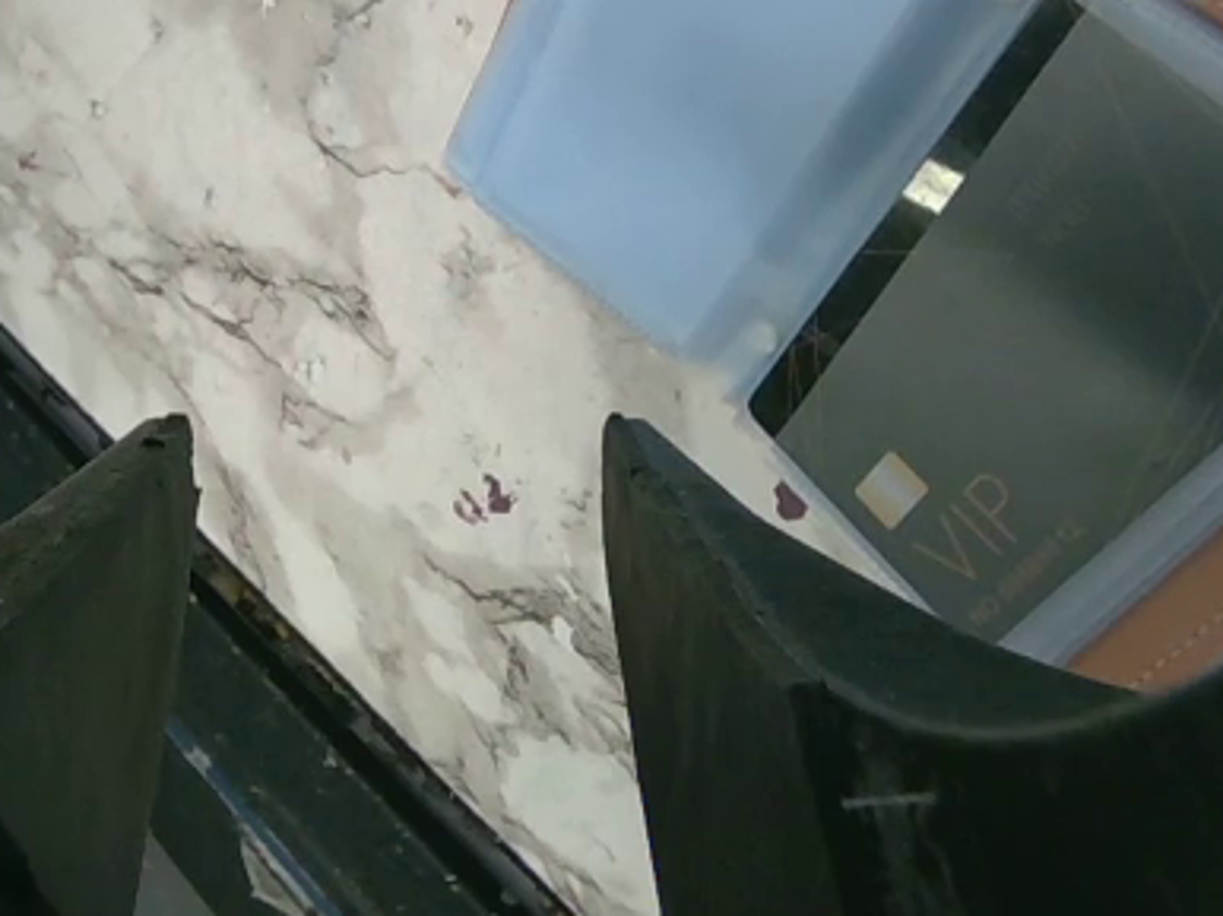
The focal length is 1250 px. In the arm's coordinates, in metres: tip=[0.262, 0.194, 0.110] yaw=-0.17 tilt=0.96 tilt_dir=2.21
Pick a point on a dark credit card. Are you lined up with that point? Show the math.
Dark credit card: pixel (1107, 270)
Where the gripper would land if lowered vertically: (781, 299)
Offset right in the image ≈ 0.051 m
Offset up in the image ≈ 0.015 m
Image right, in the arm's axes = (cos(yaw), sin(yaw)) = (cos(-0.17), sin(-0.17)) = (0.986, -0.169)
Image up, in the arm's axes = (-sin(yaw), cos(yaw)) = (0.169, 0.986)
Move = offset right · image right + offset up · image up = 0.051 · (0.986, -0.169) + 0.015 · (0.169, 0.986) = (0.053, 0.006) m
New position = tip + move = (0.262, 0.194) + (0.053, 0.006) = (0.315, 0.200) m
Length of the move = √(0.053² + 0.006²) = 0.053 m
Lined up (within 0.02 m)? 0.053 ≥ 0.02, so no
